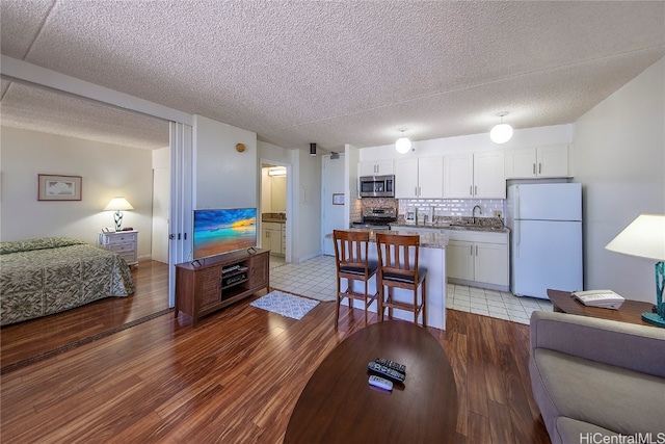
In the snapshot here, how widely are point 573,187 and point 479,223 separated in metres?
1.29

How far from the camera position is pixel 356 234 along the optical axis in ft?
8.05

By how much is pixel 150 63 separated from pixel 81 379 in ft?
8.31

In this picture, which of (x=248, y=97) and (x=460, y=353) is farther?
(x=248, y=97)

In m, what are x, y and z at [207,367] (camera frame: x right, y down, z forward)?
(-1.03, 1.19, 1.98)

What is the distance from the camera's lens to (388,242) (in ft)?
7.61

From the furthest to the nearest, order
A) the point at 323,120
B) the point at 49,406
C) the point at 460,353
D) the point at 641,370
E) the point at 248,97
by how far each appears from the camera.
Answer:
the point at 323,120 > the point at 248,97 > the point at 460,353 > the point at 49,406 > the point at 641,370

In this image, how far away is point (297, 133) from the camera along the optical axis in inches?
157

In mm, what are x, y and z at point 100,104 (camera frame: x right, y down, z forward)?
(-2416, -1221, 2512)

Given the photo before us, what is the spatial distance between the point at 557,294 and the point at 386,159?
133 inches

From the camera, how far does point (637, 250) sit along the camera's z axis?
1379 mm

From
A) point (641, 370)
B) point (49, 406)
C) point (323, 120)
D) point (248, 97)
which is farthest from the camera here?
point (323, 120)

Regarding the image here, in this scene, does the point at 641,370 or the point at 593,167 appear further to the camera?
the point at 593,167

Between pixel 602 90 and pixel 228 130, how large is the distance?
4377 mm

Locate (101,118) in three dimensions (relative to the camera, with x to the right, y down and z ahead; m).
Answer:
(-3.14, -1.41, 3.28)

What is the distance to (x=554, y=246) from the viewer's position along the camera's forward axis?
3.15 meters

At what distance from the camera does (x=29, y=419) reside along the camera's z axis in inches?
58.5

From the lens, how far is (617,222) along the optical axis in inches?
95.3

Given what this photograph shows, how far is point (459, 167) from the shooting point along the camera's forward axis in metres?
4.06

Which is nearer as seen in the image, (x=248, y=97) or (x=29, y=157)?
(x=248, y=97)

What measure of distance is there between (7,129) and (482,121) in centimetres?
698

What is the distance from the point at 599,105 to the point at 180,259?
534 cm

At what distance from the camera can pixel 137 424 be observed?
1464mm
